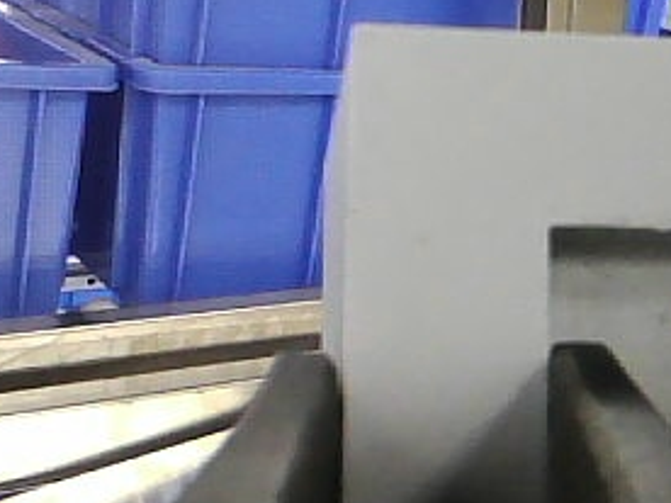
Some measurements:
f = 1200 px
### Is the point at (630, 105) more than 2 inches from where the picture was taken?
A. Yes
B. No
A. Yes

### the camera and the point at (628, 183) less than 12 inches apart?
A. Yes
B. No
A. Yes

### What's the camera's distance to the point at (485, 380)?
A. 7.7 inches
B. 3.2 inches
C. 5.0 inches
C. 5.0 inches

